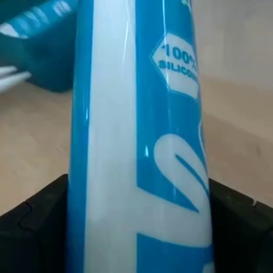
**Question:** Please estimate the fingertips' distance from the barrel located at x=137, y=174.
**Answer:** 1.6 inches

